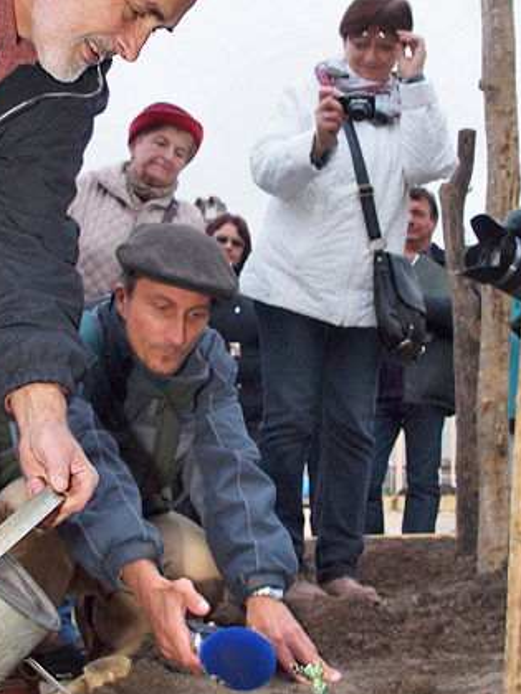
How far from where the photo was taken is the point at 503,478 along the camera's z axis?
3500mm

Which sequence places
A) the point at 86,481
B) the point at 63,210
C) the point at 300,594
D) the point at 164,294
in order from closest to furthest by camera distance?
the point at 86,481, the point at 63,210, the point at 164,294, the point at 300,594

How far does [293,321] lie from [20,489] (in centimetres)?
132

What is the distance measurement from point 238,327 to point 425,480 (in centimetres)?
129

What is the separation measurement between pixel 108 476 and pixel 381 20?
2159 mm

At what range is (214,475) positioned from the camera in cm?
257

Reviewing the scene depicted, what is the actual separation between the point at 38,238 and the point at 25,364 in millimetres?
335

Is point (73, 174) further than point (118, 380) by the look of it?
No

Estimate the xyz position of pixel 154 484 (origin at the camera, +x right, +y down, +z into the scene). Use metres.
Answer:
(-0.32, 0.42, 2.73)

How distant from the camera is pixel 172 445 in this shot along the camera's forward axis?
2659mm

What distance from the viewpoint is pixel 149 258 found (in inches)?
97.4

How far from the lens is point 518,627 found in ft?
5.09

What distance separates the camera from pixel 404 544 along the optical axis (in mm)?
4407

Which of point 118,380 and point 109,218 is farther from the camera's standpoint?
point 109,218

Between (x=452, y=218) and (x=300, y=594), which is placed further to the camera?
(x=452, y=218)

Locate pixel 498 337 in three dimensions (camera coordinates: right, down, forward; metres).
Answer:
(0.94, -0.03, 3.64)

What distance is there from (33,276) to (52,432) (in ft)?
1.33

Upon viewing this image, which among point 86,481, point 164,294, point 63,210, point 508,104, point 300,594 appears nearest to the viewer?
point 86,481

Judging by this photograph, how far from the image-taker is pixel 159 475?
8.89 ft

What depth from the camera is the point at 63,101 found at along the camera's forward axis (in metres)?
1.97

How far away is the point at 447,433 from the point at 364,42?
14.1m

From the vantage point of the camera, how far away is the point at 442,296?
204 inches

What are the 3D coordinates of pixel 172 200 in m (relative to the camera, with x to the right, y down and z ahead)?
(-0.35, -0.58, 3.61)
